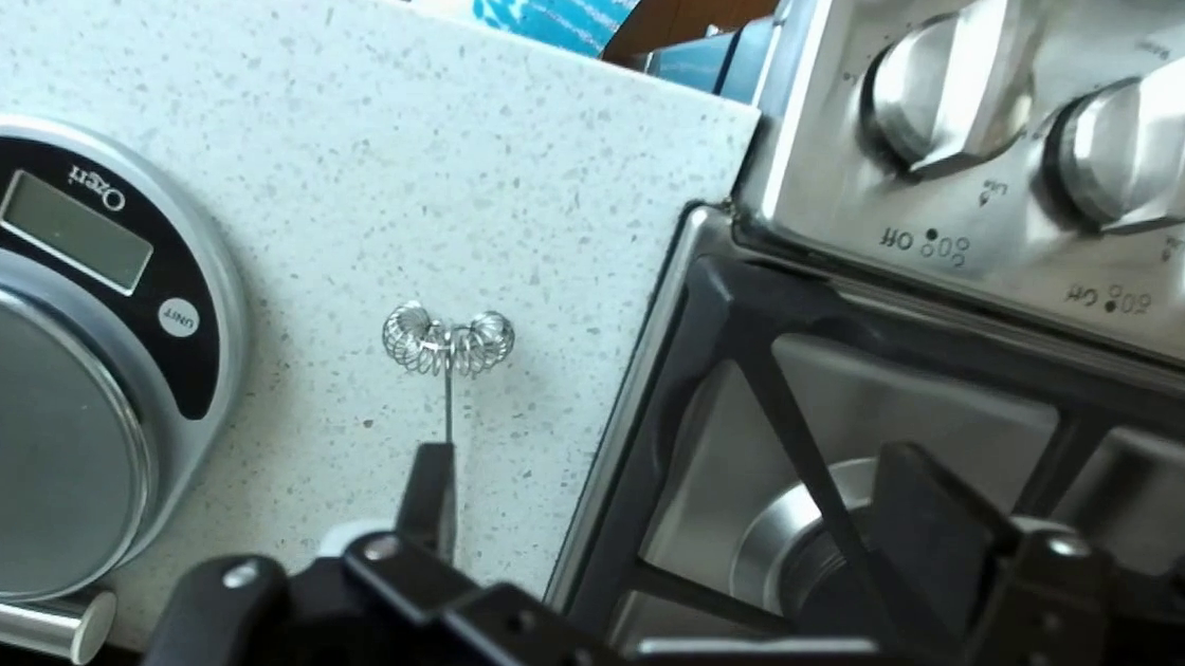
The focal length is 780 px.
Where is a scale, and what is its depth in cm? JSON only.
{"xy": [39, 324], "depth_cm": 27.8}
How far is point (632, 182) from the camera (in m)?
0.29
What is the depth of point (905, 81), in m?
0.25
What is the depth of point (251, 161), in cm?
29.2
